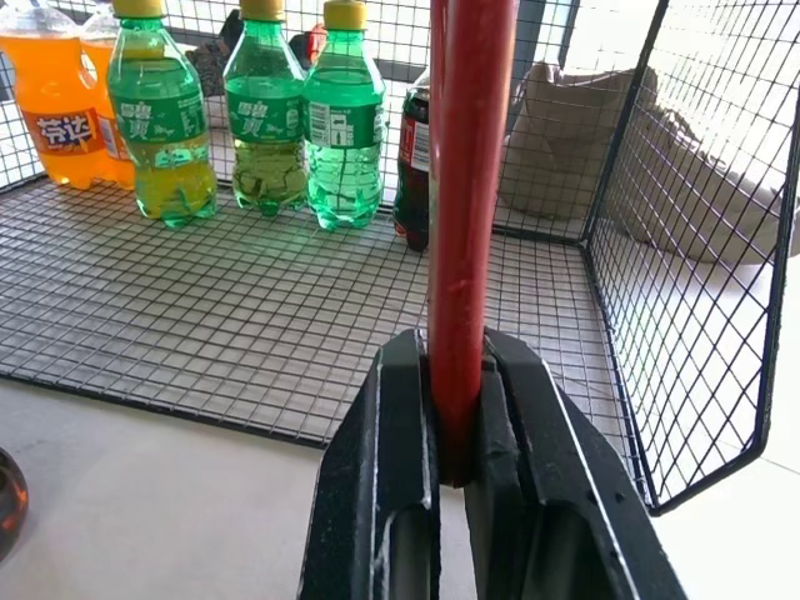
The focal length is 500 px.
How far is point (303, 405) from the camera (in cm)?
23.6
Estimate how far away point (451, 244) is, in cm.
6.0
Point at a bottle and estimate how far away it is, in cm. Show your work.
Pixel: (343, 93)
Edge pixels: (304, 115), (381, 112)
Size in the image = √((381 - 304)² + (115 - 112)²) = 77 px
Actual size ≈ 5.3 cm
Distance = focal length · actual size / size in the image = 500 · 5.3 / 77 = 34.4 cm
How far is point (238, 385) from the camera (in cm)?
24.3
